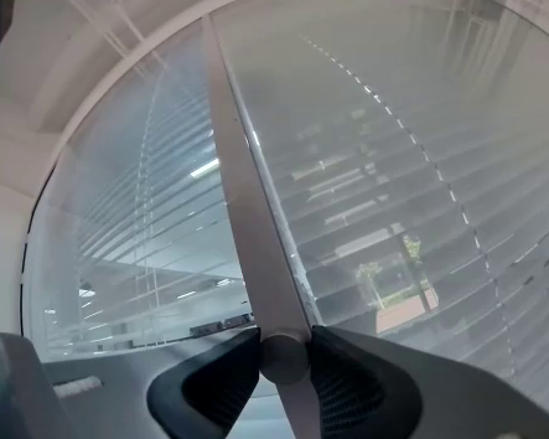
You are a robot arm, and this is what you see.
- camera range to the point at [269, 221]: 11.9cm
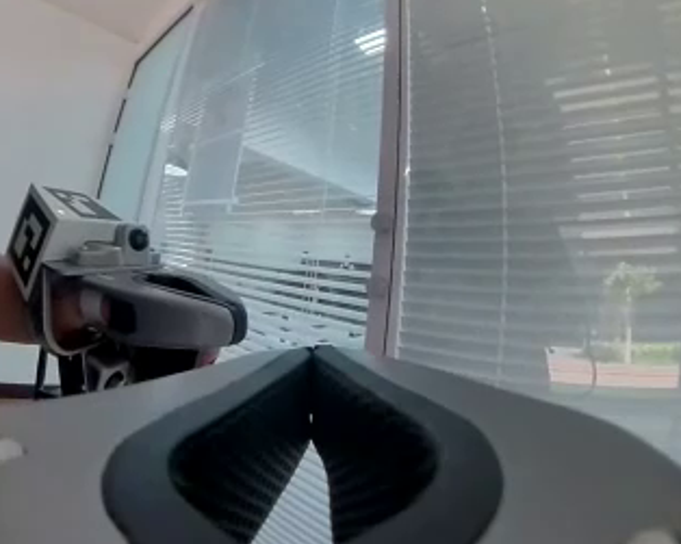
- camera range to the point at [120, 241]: 21.6cm
